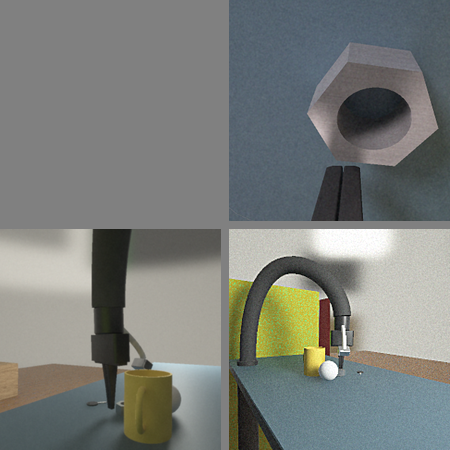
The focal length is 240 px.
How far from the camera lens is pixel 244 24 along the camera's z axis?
87mm

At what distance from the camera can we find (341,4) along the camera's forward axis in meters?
0.081

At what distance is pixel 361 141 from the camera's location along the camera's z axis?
0.293 ft

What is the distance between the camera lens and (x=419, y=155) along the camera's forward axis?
0.112 metres

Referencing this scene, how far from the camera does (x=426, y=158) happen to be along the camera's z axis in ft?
0.369

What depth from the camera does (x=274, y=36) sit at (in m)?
0.088

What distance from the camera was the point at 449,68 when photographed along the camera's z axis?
88 millimetres

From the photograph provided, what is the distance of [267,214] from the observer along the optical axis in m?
0.143
